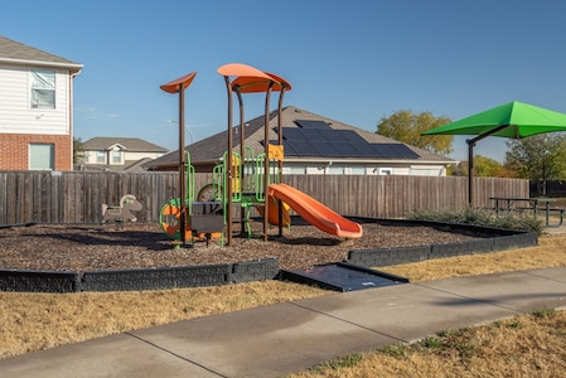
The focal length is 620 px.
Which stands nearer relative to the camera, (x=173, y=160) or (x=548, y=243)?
(x=548, y=243)

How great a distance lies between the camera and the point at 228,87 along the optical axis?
1099 centimetres

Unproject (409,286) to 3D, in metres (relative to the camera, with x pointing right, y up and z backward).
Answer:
(1.59, -1.23, -7.77)

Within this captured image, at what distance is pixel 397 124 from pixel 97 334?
66.6 m

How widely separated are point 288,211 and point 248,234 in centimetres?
115

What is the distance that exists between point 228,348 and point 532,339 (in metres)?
2.68

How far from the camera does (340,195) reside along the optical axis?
910 inches

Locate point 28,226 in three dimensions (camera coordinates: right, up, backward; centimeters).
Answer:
(-626, -91, -1574)

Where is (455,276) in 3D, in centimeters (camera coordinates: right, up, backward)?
(240, -122, -850)

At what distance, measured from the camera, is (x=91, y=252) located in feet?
34.3

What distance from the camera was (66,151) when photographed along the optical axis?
22825mm

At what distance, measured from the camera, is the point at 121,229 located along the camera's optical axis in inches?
580

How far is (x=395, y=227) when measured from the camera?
15.3 meters

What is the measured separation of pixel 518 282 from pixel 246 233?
20.3ft

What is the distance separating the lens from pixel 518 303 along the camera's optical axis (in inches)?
269

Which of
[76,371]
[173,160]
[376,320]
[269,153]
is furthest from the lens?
[173,160]

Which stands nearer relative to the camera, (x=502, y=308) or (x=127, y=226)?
(x=502, y=308)

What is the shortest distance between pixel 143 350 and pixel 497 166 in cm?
6074

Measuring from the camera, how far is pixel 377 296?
7.20 metres

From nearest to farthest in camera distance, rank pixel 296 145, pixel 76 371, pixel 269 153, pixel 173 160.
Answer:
1. pixel 76 371
2. pixel 269 153
3. pixel 296 145
4. pixel 173 160

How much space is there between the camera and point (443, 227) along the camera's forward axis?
49.6 ft

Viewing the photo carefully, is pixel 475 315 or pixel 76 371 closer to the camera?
pixel 76 371

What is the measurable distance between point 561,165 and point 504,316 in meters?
49.5
